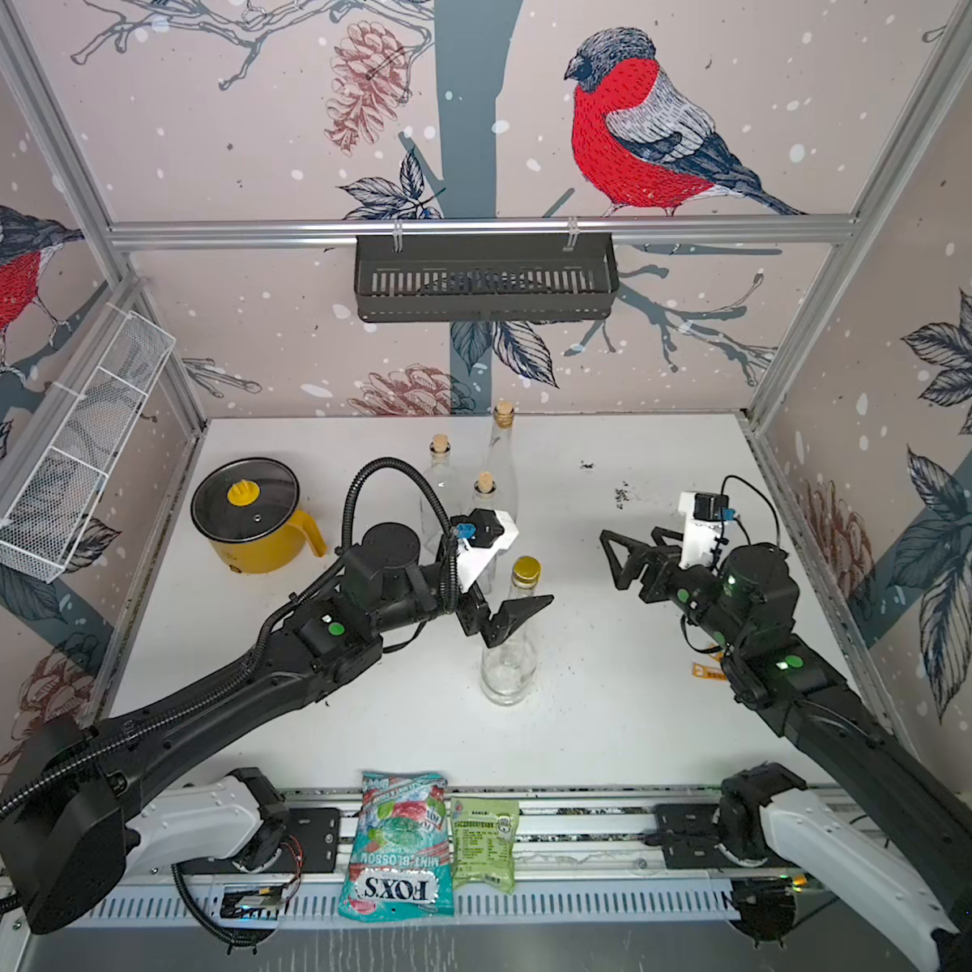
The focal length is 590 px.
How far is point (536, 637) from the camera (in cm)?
81.9
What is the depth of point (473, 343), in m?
1.150
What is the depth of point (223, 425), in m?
1.245
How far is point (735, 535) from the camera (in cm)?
67.1
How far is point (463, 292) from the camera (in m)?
1.068
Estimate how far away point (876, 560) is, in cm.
91.9
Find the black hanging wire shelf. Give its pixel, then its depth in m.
(394, 283), 0.949 m
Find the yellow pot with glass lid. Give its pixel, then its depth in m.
(251, 522), 0.921 m
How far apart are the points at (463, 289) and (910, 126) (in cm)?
67.8
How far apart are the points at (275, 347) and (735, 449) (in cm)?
94.6
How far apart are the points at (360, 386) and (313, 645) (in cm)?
74.5
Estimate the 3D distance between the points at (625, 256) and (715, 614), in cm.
63.6
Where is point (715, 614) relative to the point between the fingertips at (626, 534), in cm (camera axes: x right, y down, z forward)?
5.6, 7.3, -14.1
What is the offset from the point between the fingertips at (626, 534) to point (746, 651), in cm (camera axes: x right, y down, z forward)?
6.7, 10.0, -18.6
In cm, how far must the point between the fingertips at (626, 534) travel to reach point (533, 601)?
22.3
